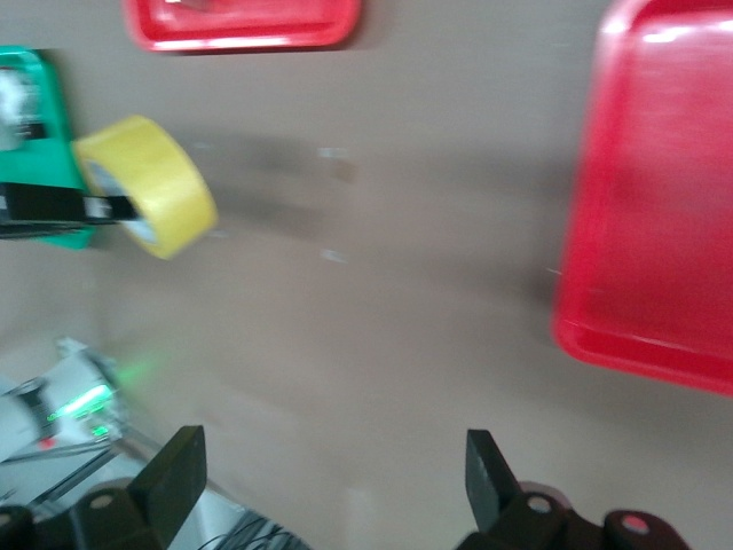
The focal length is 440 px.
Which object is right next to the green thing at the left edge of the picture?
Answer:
A yellow roll of tape is next to the green thing.
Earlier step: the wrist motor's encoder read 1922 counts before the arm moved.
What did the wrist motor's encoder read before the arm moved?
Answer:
1922 counts
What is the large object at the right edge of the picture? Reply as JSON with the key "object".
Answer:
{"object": "red tray"}
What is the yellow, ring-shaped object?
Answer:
A roll of tape
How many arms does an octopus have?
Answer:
An octopus has eight arms.
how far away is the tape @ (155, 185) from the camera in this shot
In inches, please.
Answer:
13.3
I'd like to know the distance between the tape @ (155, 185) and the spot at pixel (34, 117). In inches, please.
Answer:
22.4
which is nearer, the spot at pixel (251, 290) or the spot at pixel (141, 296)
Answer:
spot at pixel (251, 290)
